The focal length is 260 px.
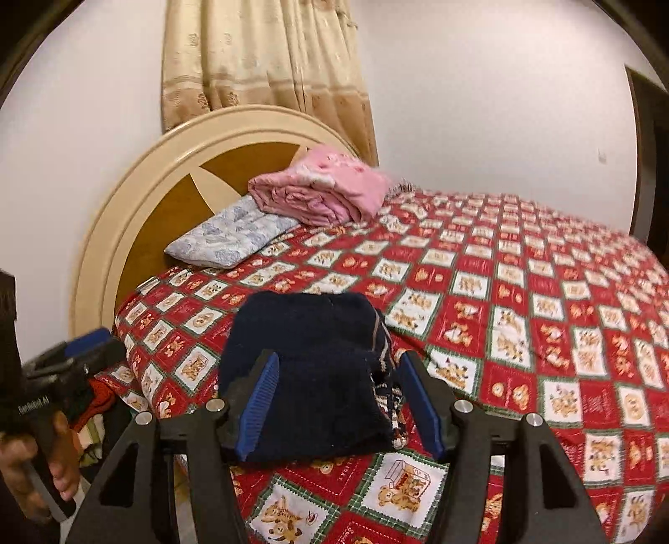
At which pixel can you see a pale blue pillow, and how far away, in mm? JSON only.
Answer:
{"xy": [234, 234], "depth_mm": 825}

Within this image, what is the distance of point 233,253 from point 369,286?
1.336ft

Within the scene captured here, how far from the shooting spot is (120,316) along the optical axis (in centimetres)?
57.9

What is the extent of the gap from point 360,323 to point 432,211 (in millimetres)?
821

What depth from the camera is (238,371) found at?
280 mm

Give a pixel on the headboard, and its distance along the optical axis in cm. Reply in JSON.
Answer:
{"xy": [138, 197], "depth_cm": 63.0}

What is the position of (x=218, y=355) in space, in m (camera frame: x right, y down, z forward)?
(-0.207, 0.117, 0.403)

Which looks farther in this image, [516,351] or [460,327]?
[460,327]

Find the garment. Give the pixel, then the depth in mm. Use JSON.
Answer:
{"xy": [310, 373], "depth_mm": 283}

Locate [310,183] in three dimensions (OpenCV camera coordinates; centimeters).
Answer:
(-9.7, -38.0, 87.7)

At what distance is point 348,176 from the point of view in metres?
0.936

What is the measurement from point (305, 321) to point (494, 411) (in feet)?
0.945

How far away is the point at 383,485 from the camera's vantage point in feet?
0.671

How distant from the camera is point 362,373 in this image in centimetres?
23.5

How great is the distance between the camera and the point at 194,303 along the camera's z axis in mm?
558

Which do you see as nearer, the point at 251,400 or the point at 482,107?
the point at 251,400

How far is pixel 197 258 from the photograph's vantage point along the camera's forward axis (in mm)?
697

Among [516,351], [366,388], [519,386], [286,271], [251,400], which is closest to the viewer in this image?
[251,400]

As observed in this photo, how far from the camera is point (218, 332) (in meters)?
0.455

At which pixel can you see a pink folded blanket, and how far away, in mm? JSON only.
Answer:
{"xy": [322, 188], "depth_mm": 878}

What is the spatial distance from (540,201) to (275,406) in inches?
90.39
